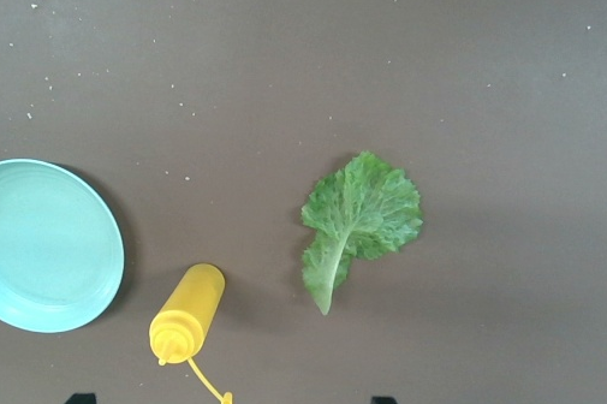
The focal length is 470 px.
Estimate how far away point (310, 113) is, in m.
0.475
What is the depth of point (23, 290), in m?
0.540
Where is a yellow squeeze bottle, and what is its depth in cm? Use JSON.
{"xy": [178, 331], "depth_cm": 38.8}
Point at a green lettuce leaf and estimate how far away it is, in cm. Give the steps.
Position in the image: (363, 208)
Opposite edges: (303, 264), (405, 177)
Size in pixels = sqrt((405 - 303)**2 + (264 - 177)**2) = 134 px
Actual size ~ 14.0 cm
Depth = focal length * actual size / size in pixels = 470 * 14.0 / 134 = 49.1 cm
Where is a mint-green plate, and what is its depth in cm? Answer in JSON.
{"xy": [34, 244], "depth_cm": 52.4}
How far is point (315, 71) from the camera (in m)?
0.463
